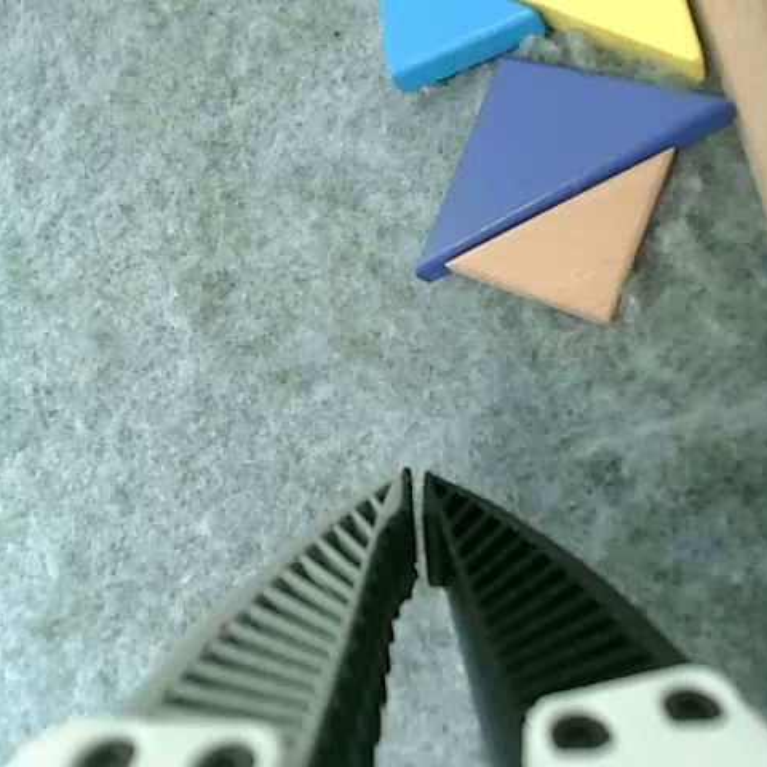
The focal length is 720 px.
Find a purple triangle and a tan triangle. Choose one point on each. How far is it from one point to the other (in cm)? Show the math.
Purple triangle: pixel (563, 151), depth ≈ 13.7 cm
Tan triangle: pixel (569, 238), depth ≈ 13.6 cm
Gap in the image plane ≈ 1.7 cm
Depth gap = 13.7 - 13.6 = 0.1 cm
Distance = √(gap in the image plane² + depth gap²) = √(1.7² + 0.1²) = 1.7 cm
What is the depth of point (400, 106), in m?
0.163
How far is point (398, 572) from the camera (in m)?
0.110
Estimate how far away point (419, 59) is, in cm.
15.3
